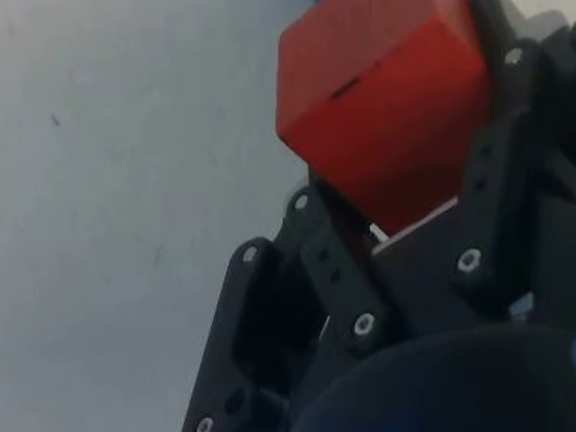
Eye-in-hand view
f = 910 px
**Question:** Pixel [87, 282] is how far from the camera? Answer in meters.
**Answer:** Somewhere near 0.454 m.

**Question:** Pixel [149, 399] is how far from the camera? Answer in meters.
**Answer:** Somewhere near 0.509 m.

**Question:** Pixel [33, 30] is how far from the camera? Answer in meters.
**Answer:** Somewhere near 0.370 m.

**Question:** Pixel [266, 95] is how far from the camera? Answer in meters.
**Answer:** Somewhere near 0.389 m.

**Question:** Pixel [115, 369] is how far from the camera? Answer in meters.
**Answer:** Somewhere near 0.493 m.

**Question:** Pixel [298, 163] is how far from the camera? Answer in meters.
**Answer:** Somewhere near 0.411 m.

